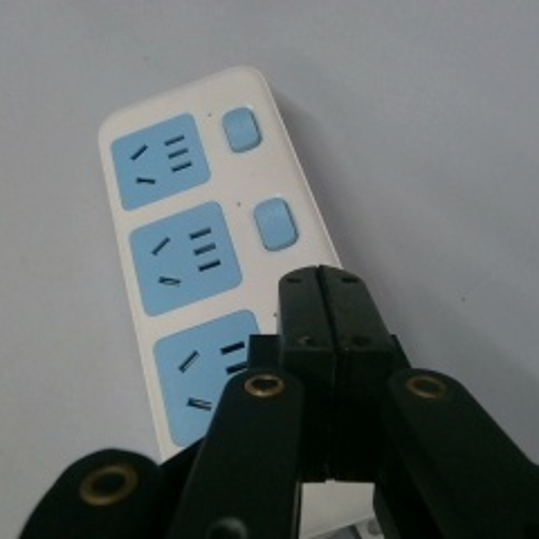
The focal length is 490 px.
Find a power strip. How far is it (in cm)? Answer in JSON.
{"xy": [216, 216], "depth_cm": 16.8}
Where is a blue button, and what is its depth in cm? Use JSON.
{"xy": [272, 212], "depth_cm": 16.3}
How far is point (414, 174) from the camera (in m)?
0.192
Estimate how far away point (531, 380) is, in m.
0.158
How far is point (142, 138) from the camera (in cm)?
18.7
